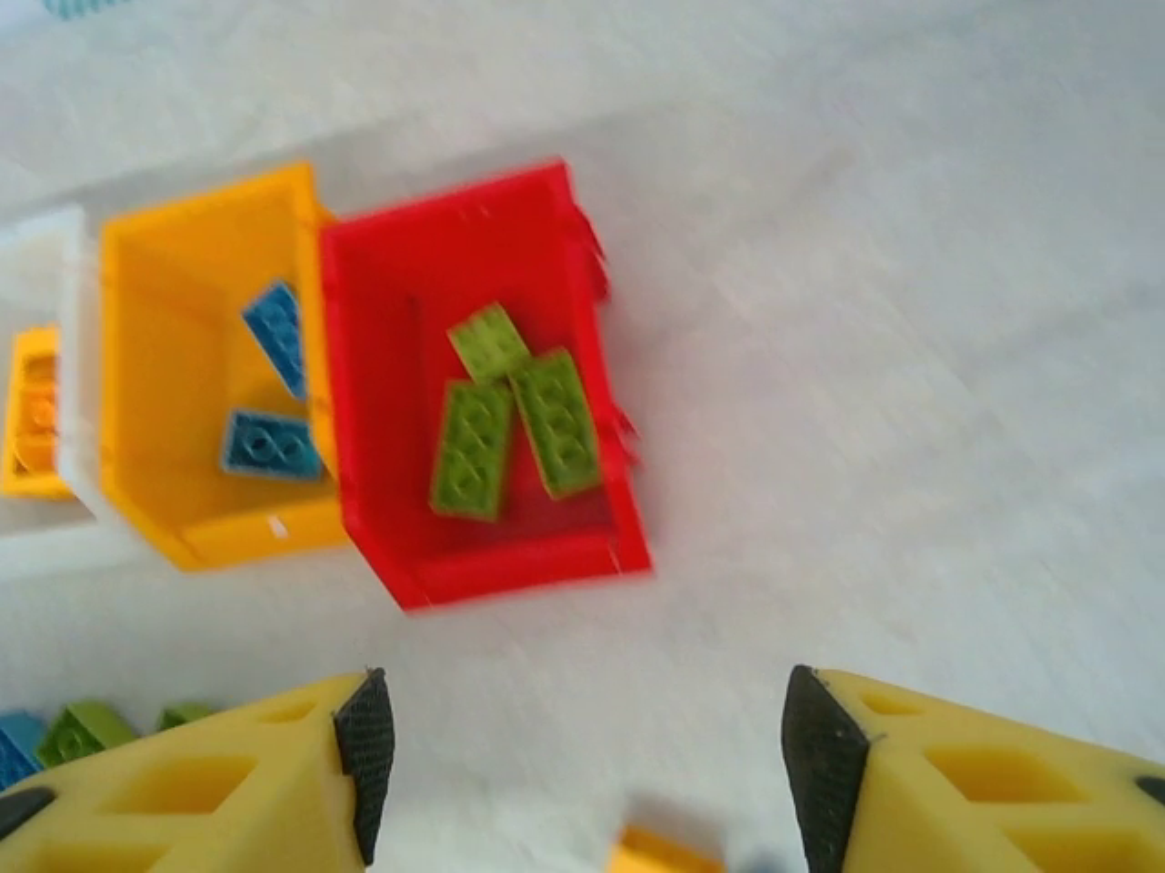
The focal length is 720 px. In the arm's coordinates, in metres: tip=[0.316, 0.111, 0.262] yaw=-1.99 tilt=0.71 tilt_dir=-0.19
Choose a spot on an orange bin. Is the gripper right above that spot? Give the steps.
Orange bin: at (184, 364)
Spot straight below the gripper: (690, 632)
Offset right in the image ≈ -0.258 m
Offset up in the image ≈ 0.139 m
Image right, in the arm's axes = (cos(yaw), sin(yaw)) = (cos(-1.99), sin(-1.99)) = (-0.407, -0.913)
Image up, in the arm's axes = (-sin(yaw), cos(yaw)) = (0.913, -0.407)
Move = offset right * image right + offset up * image up = -0.258 * (-0.407, -0.913) + 0.139 * (0.913, -0.407) = (0.232, 0.179) m
Goal = tip + move = (0.316, 0.111) + (0.232, 0.179) = (0.548, 0.290) m
Distance to move = sqrt(0.232^2 + 0.179^2) = 0.293 m
Lined up (within 0.02 m)? 0.293 >= 0.02, so no
